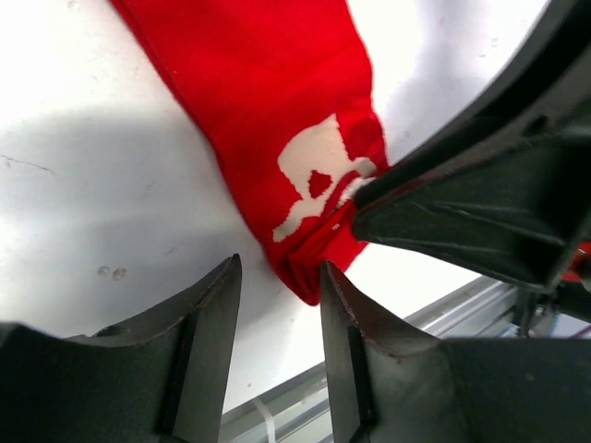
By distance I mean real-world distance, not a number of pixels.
Prompt: how far apart the spot at (349, 418) and the spot at (489, 152)
Response: 9.8 cm

Prompt: Length of the straight line joining the spot at (575, 184) and the spot at (528, 310)?
Response: 31.6 cm

Prompt: Does the spot at (528, 310) fall at a range of less than 93 cm from the camera?
Response: yes

